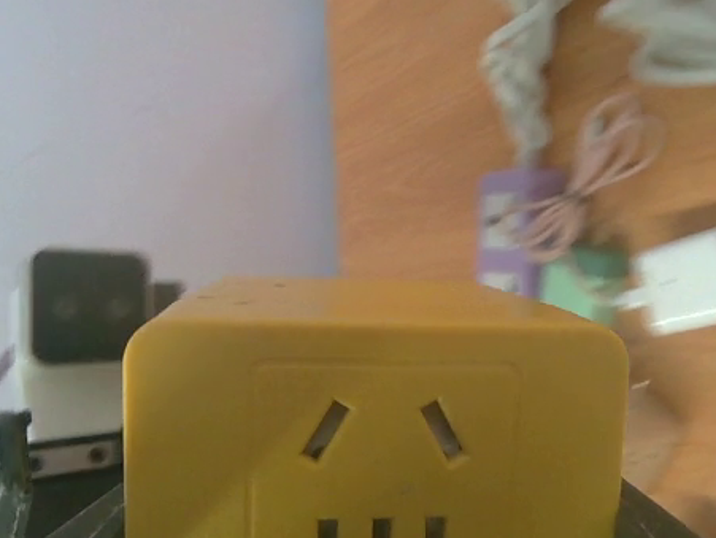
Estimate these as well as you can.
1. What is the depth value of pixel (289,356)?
around 6.8 centimeters
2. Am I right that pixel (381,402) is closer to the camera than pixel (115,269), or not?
yes
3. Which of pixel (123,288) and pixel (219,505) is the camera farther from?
pixel (123,288)
